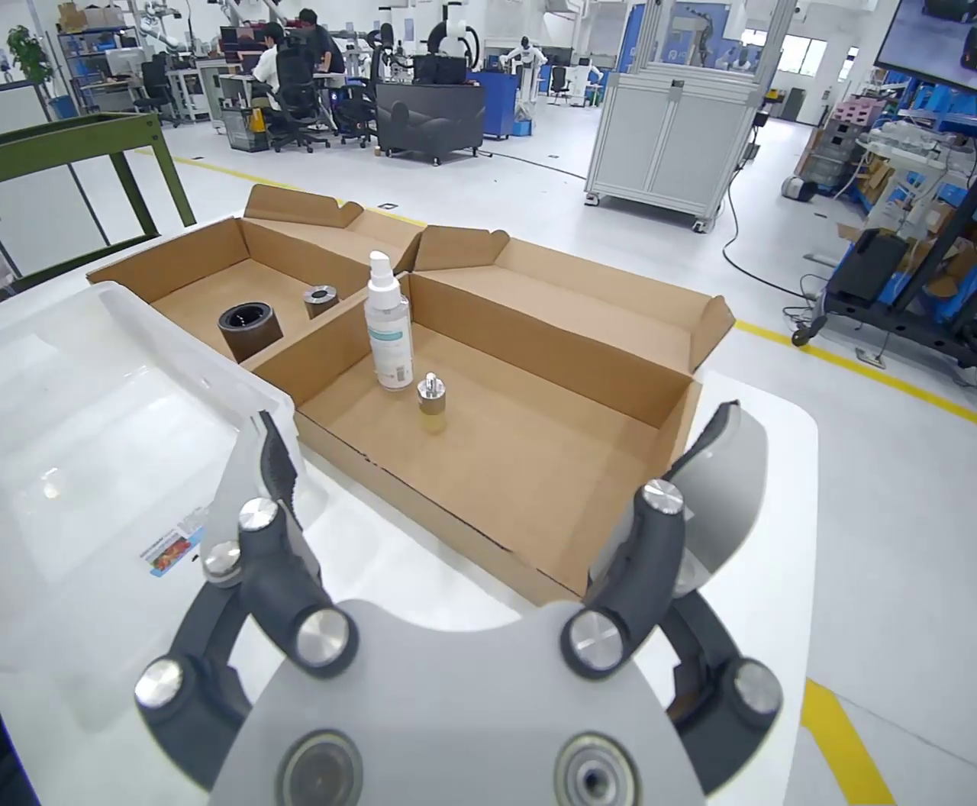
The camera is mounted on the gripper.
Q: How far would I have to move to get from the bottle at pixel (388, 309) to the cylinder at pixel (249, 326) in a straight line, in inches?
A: Between the bottle at pixel (388, 309) and the cylinder at pixel (249, 326), the distance is 5.5 inches.
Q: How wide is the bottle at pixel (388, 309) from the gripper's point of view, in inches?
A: A gripper closing on the bottle at pixel (388, 309) needs an opening of about 1.5 inches.
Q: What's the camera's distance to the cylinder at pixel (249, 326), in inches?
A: The camera's distance to the cylinder at pixel (249, 326) comes out to 13.5 inches.
